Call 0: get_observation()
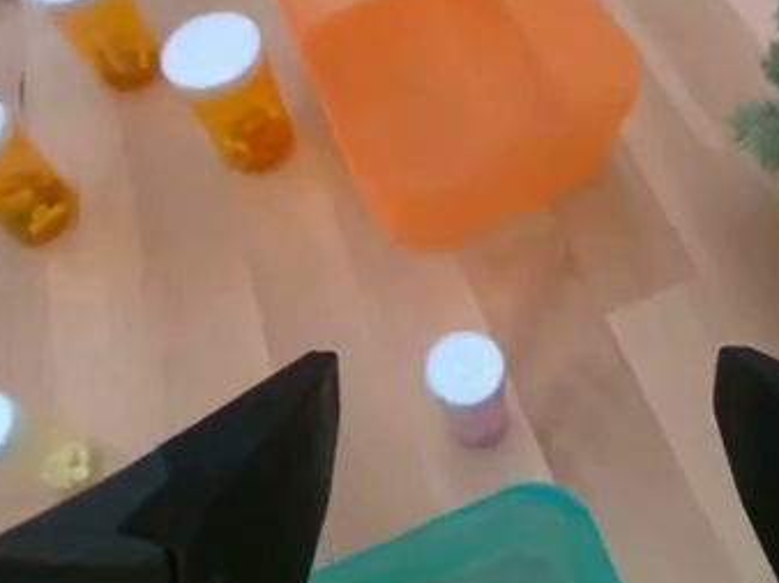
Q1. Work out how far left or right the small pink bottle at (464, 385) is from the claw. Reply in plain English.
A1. I'd say 1.0 centimeters left.

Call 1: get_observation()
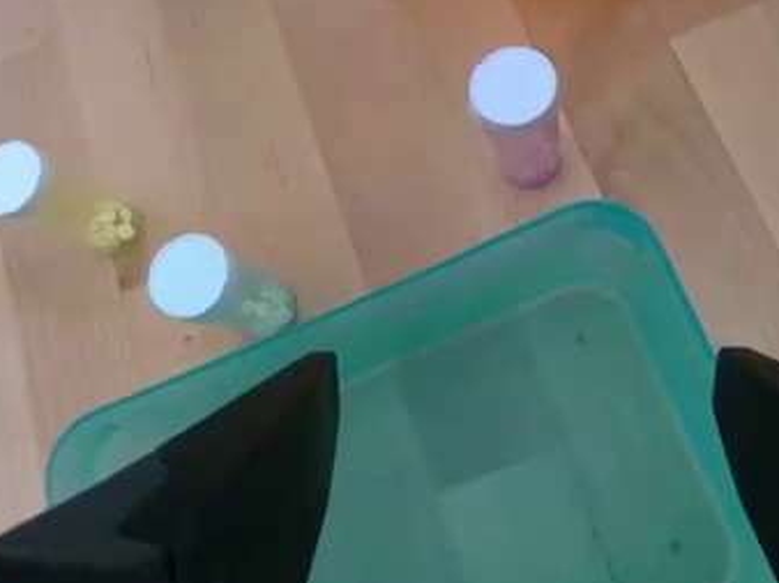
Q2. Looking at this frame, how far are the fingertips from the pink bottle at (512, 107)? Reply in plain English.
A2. Estimated at 13.0 centimeters.

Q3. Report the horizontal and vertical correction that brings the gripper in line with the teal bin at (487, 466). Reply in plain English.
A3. The move is 0.2 centimeters left and 10.2 centimeters down.

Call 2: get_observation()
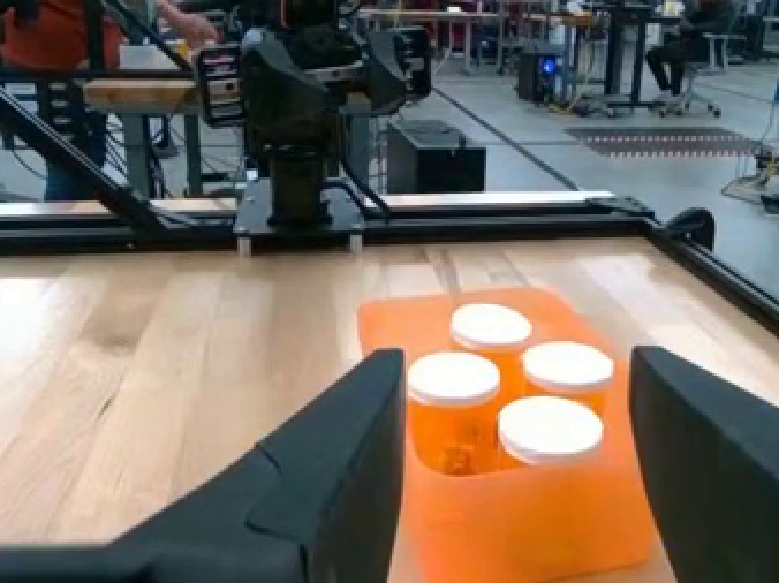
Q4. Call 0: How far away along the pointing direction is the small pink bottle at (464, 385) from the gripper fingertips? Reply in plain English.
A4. About 12.1 centimeters, forward only.

